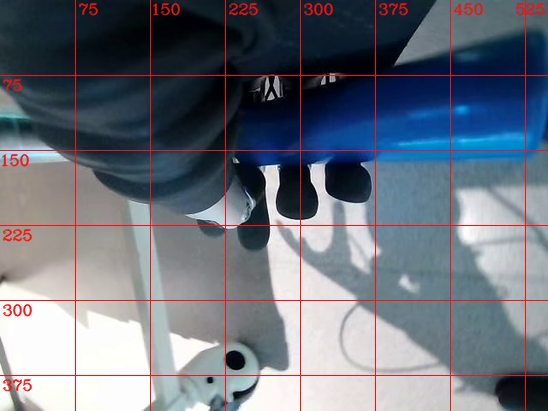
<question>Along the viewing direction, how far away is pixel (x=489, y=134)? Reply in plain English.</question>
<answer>Measured from the camera, pixel (x=489, y=134) is 7.9 centimetres away.</answer>
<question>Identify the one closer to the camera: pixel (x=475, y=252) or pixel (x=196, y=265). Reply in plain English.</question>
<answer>Of pixel (x=475, y=252) and pixel (x=196, y=265), the lower depth value goes to pixel (x=475, y=252).</answer>
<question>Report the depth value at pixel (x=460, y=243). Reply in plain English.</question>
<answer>From the lens, pixel (x=460, y=243) is about 37.6 centimetres away.</answer>
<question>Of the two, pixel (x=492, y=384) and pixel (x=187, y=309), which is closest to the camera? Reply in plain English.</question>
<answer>Of pixel (x=492, y=384) and pixel (x=187, y=309), the shallower in depth is pixel (x=492, y=384).</answer>
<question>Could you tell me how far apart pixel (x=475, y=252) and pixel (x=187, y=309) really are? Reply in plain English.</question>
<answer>Measured point to point, pixel (x=475, y=252) and pixel (x=187, y=309) are 57.3 centimetres apart.</answer>
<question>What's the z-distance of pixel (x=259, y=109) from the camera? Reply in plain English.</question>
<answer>In camera coordinates, pixel (x=259, y=109) has a depth of 11.7 centimetres.</answer>
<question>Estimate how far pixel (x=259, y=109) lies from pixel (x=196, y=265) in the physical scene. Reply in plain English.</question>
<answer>The direct distance between pixel (x=196, y=265) and pixel (x=259, y=109) works out to 52.7 centimetres.</answer>
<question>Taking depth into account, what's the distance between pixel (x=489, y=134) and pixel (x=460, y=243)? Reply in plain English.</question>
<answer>Pixel (x=489, y=134) and pixel (x=460, y=243) are 36.9 centimetres apart.</answer>
